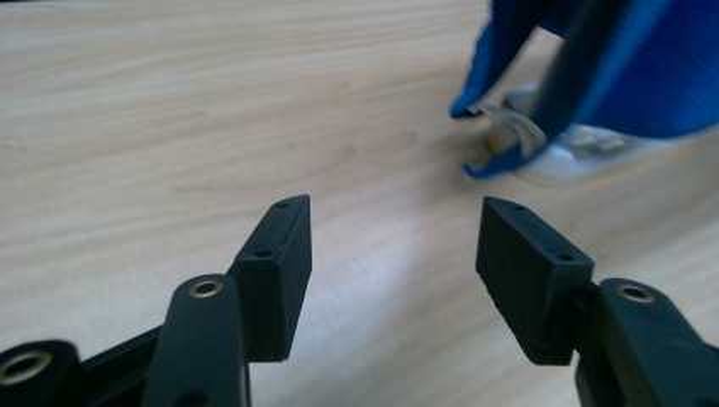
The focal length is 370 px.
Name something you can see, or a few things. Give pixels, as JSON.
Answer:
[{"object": "cloth", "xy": [613, 70]}]

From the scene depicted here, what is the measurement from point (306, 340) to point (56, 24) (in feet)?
1.007

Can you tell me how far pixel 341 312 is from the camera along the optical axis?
157mm

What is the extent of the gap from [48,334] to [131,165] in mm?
90

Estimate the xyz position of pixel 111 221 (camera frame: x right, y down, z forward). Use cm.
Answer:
(-11.8, 0.8, 17.4)

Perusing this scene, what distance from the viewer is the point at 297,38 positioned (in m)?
0.296

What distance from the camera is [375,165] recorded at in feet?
0.700

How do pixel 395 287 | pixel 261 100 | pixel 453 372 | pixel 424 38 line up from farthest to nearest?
pixel 424 38 > pixel 261 100 > pixel 395 287 > pixel 453 372

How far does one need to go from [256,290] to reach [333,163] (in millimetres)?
145

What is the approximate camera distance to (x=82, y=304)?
149 millimetres

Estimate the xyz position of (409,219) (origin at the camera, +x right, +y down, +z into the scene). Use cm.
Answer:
(2.6, 0.8, 19.1)

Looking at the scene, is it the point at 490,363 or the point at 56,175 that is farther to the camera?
the point at 56,175

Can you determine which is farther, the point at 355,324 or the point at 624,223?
the point at 624,223

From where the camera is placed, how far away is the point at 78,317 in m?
0.145

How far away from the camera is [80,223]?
172 millimetres

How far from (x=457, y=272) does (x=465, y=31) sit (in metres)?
0.249

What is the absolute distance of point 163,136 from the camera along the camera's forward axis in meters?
0.212

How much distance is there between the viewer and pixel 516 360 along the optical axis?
0.499ft
